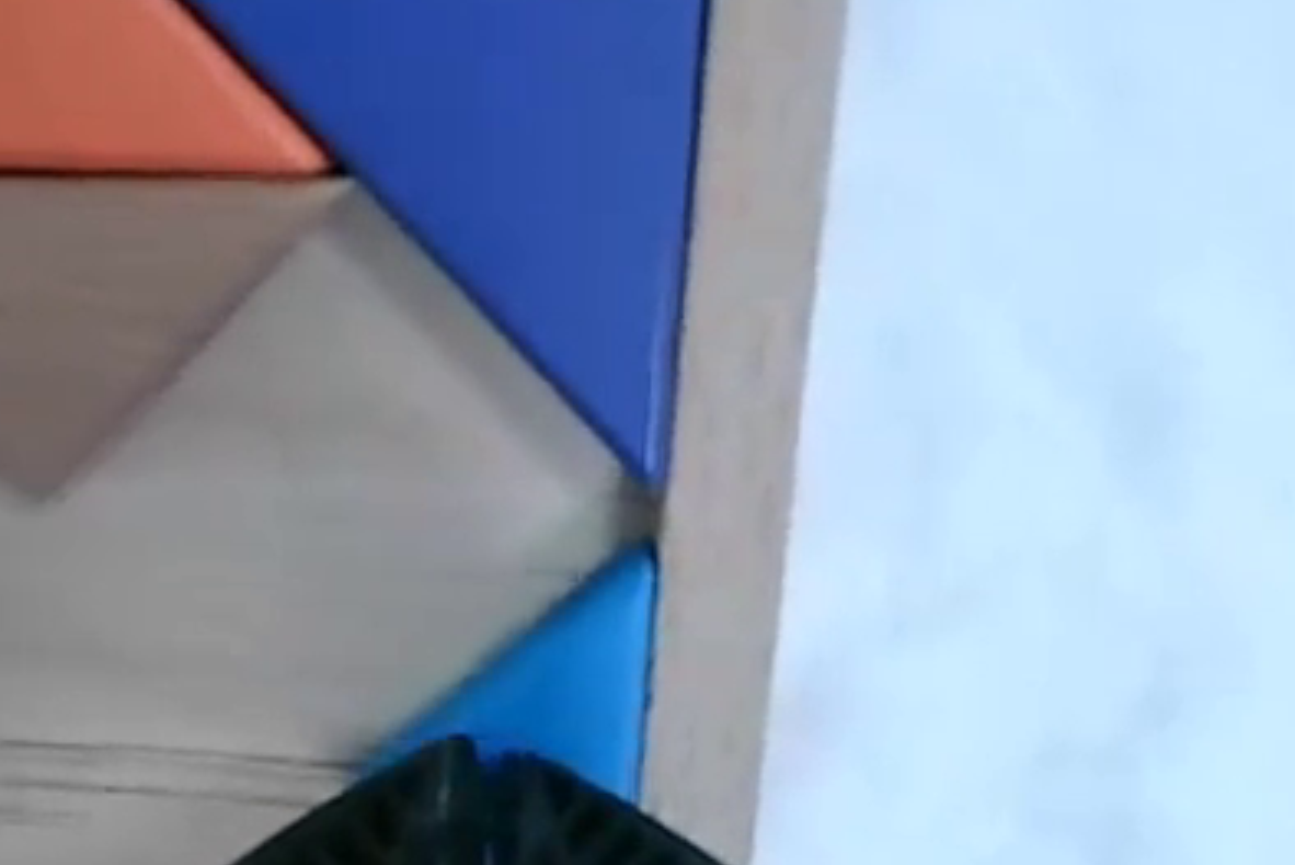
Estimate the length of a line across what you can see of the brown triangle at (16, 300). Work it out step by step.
Real size ≈ 2.5 cm
Edges: (16, 175), (16, 488)
Size in pixels = 488 − 175 = 313 px
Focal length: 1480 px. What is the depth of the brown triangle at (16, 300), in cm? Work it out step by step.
Distance from the camera = focal length × real size / size in pixels = 1480 × 2.5 / 313 = 11.8 cm
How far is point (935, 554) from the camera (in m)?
0.13
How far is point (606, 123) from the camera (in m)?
0.10
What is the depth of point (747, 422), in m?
0.11
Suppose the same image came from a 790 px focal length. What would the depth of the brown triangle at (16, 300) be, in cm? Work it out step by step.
Distance from the camera = focal length × real size / size in pixels = 790 × 2.5 / 313 = 6.3 cm
